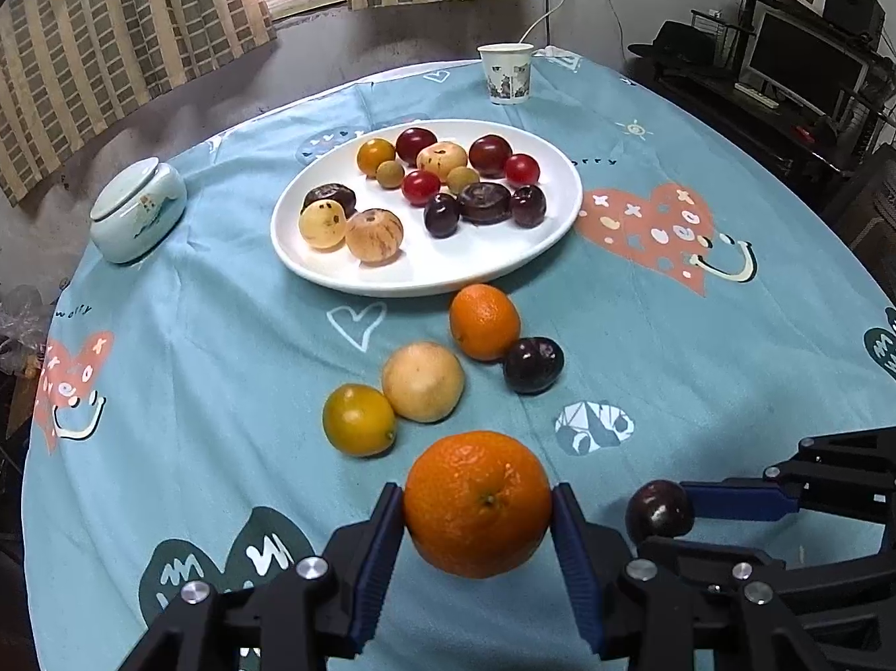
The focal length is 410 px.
Which of the two, the paper cup at x=506, y=72 or the yellow citrus at x=358, y=420, is further from the camera? Answer: the paper cup
What is the true 3D distance from the yellow citrus at x=358, y=420 to the pale round fruit at x=423, y=381? Answer: around 4.0cm
What's the actual width across the yellow citrus at x=358, y=420? Answer: around 4.0cm
